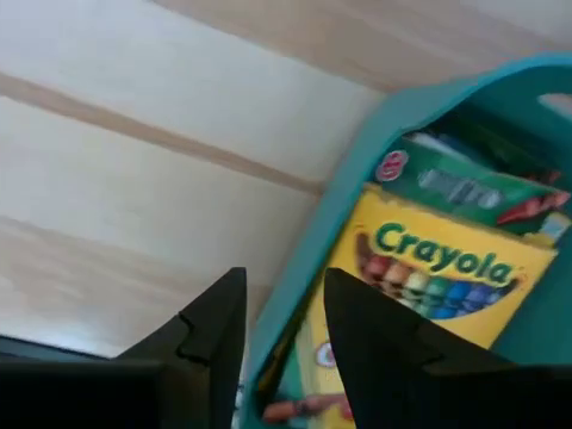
Suppose the planner mirrors the frame horizontally. Which side, left or right, holds the yellow crayon box near (428,298)?
Answer:
left
Panning which way, right or left, would be a mistake if you want the green box near (464,188) centred in the shot?
Answer:
left
In a per-half count of items, which half's total, right or left, does the yellow crayon box near (428,298) not add to?
Answer:
left
